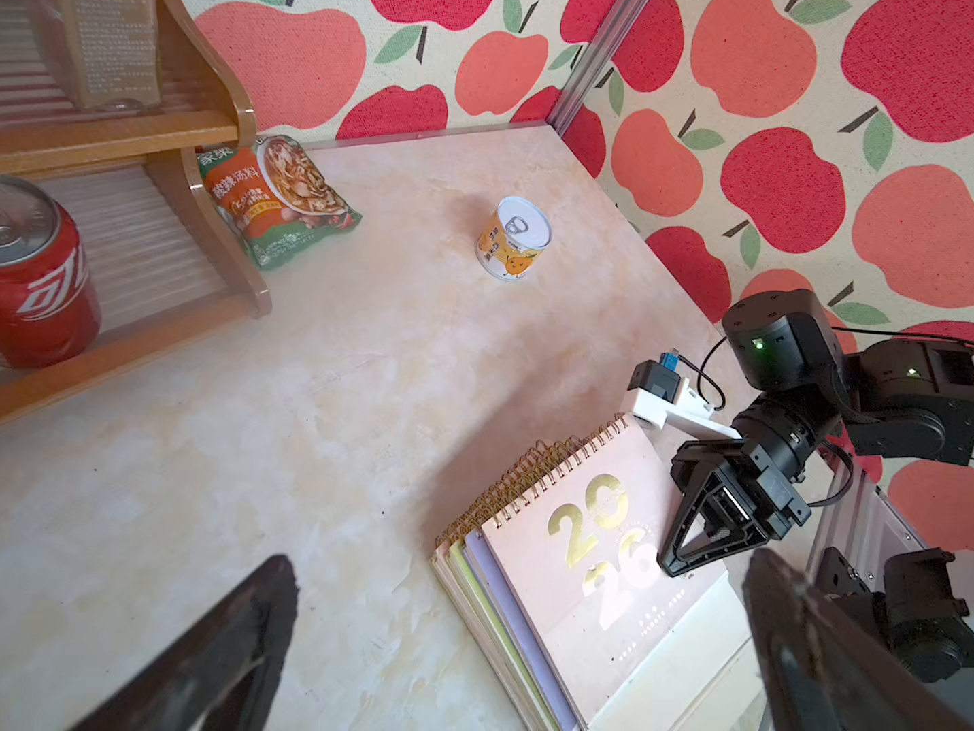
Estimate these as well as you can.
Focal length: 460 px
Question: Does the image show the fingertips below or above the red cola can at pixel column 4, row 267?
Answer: Below

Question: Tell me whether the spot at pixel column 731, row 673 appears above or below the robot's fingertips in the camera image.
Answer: Below

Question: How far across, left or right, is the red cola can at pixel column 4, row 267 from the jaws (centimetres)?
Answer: Left by 24.9 cm

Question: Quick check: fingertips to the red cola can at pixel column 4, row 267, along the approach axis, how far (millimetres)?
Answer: 147 mm

